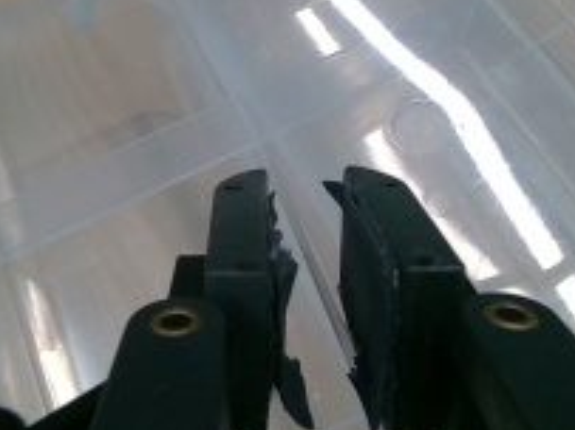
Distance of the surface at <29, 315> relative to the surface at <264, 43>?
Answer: roughly 0.186 metres
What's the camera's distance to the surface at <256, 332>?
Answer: roughly 0.076 metres
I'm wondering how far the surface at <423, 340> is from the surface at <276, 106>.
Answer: roughly 0.256 metres
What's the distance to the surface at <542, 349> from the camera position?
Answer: roughly 0.065 metres
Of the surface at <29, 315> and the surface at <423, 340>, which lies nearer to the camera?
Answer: the surface at <423, 340>
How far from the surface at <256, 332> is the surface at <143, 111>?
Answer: roughly 0.279 metres
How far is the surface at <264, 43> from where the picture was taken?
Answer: roughly 0.334 metres
